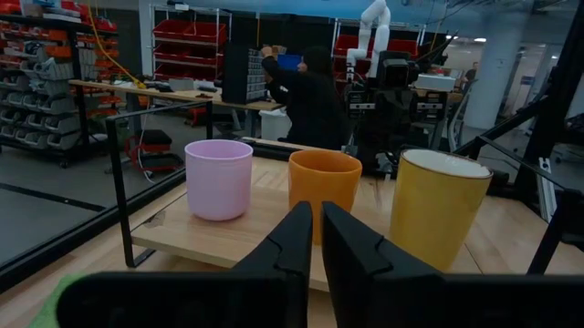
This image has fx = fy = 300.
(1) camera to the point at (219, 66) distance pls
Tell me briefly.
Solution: The camera is separated from the point at (219, 66) by 4.293m.
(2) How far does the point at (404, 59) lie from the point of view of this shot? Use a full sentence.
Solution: Relative to the camera, the point at (404, 59) sits at a depth of 0.592m.
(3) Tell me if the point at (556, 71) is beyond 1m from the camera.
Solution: No.
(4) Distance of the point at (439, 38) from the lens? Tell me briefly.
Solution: The scene depth at the point at (439, 38) is 4.153m.
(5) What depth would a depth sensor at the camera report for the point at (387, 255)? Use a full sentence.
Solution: As far as I can tell, the point at (387, 255) is 0.066m from the camera.
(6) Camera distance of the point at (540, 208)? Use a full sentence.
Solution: The camera sees the point at (540, 208) at a depth of 0.648m.
